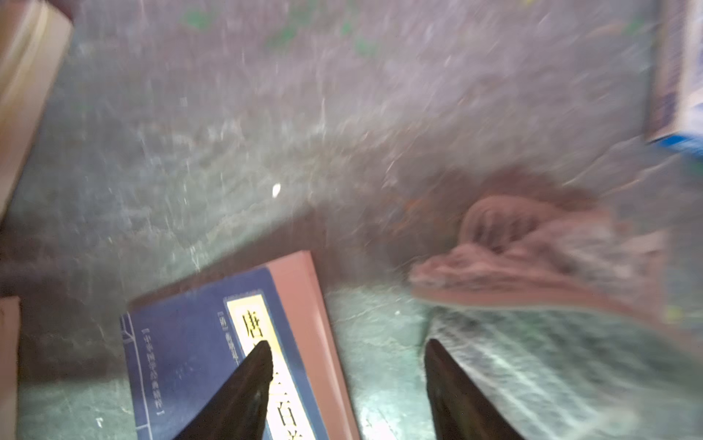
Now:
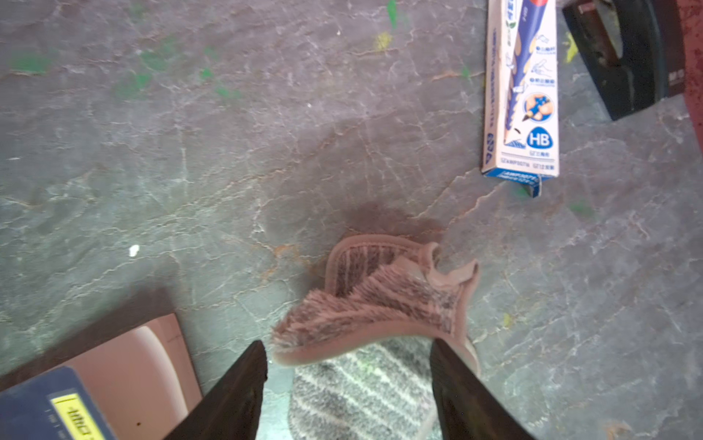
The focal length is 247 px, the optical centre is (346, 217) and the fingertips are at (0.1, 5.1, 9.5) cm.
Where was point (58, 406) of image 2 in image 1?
[232, 309]
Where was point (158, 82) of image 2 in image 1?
[302, 36]
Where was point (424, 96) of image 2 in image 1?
[580, 52]
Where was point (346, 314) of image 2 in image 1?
[507, 271]
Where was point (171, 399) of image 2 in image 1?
[314, 327]
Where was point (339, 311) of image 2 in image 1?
[498, 266]
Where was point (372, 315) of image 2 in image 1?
[543, 279]
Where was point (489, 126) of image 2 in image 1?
[670, 85]
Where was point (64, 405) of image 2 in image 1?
[241, 308]
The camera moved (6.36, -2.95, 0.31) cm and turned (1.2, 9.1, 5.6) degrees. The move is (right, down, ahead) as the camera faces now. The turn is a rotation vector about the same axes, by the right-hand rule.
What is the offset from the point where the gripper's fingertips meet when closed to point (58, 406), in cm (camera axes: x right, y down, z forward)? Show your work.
Same point in image 1: (232, 309)
Lens distortion: small
Without the rotation = (232, 309) rotated by (-1.2, -9.1, -5.6) degrees = (190, 337)
Shift in x = 190 - 58 = 132 px
Pixels from centre = 190 - 346 = -156 px
Depth = (focal length · move right - pixels from centre · move ahead) / shift = (247 · 6.36 - (-156) · 0.31) / 132 = (1570.92 - (-48.36)) / 132 = 1619.28 / 132 = 12.3 cm
Right of the camera ≈ -14.4 cm
Down from the camera ≈ 8.8 cm
From the fingertips = (right, down, depth) - fingertips = (-14.4, 8.8, 12.3) - (0.1, 5.1, 9.5) = (-14.5, 3.7, 2.8) cm
If I closed now, would that point be between the fingertips? no
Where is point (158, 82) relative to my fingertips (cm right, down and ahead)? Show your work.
Same point in image 1: (302, 36)
Lens distortion: small
Without the rotation = (302, 36) rotated by (-1.2, -9.1, -5.6) degrees = (243, 43)
Shift in x = 243 - 158 = 85 px
Pixels from centre = 243 - 346 = -103 px
Depth = (focal length · move right - pixels from centre · move ahead) / shift = (247 · 6.36 - (-103) · 0.31) / 85 = (1570.92 - (-31.93)) / 85 = 1602.85 / 85 = 18.9 cm
Right of the camera ≈ -14.5 cm
Down from the camera ≈ -9.7 cm
From the fingertips = (right, down, depth) - fingertips = (-14.5, -9.7, 18.9) - (0.1, 5.1, 9.5) = (-14.6, -14.8, 9.4) cm
If I closed now, would that point be between the fingertips? no
